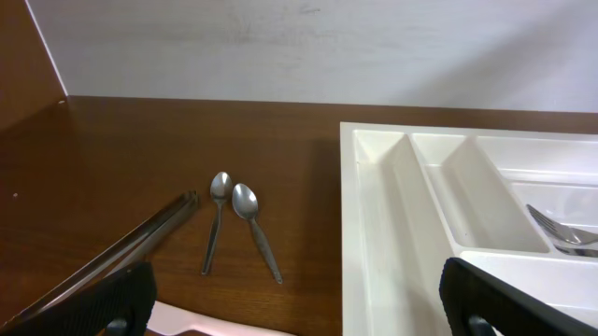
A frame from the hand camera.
Counting items across the picture from one side, which side, right or left, should you count from for the utensil at (244, 196) to be counted before the fork at (577, 237)? Answer in JSON. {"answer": "left"}
If a wiper moved leftward across the whole photo, which would it pass later, the fork at (577, 237) or the utensil at (244, 196)? Answer in JSON. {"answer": "the utensil"}
